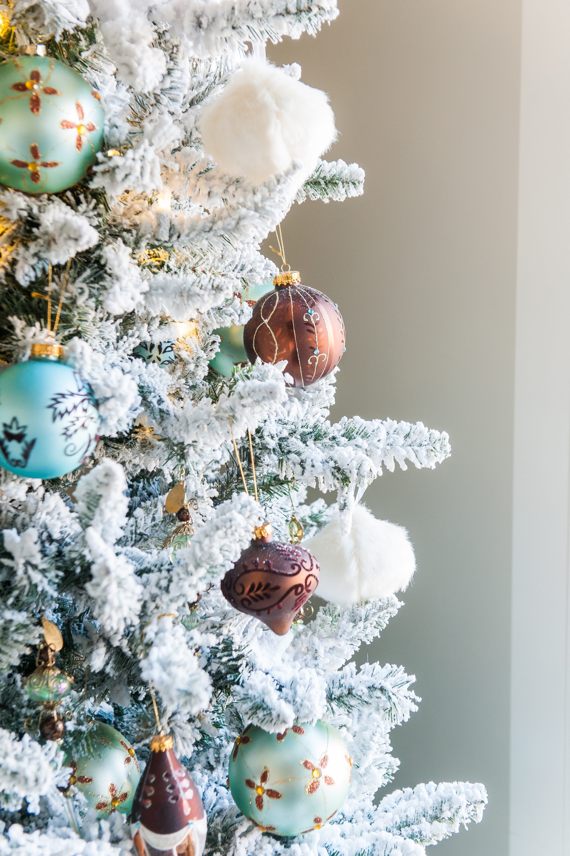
Q: How far does the camera sit from the gold leaf charm ornament near (49, 684)? [meters] Digits only.
A: 0.468
Q: What distance is the turquoise blue ball ornament near (290, 777) from the camera at? [meters] Digits only.
A: 0.527
Q: Can you tell how far the fluffy white ornament near (267, 124) is from the camera? [meters] Digits only.
A: 0.490
Q: Could you estimate how far pixel (103, 501) is from the camera? [meters] Digits only.
A: 0.417
Q: Compute the depth of pixel (102, 570) in camera coordinates. [meters] Digits only.
A: 0.403
